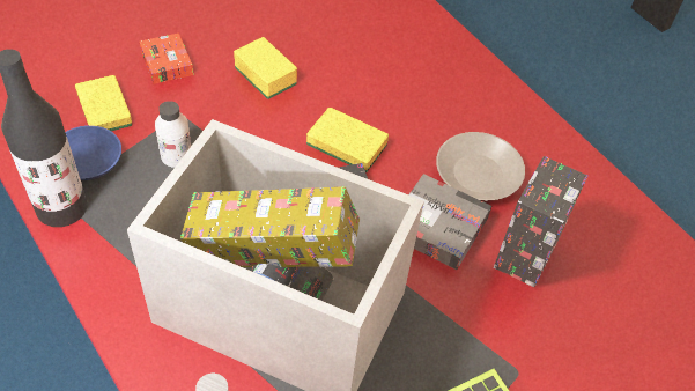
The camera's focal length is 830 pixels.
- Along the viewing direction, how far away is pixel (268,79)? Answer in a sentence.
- Pixel (268,79) sits 1.40m from the camera.
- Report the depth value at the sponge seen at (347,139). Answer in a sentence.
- From the viewpoint of this photo, the sponge seen at (347,139) is 1.35m away.
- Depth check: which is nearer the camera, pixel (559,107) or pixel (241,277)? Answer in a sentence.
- Of pixel (559,107) and pixel (241,277), the camera is closer to pixel (241,277).
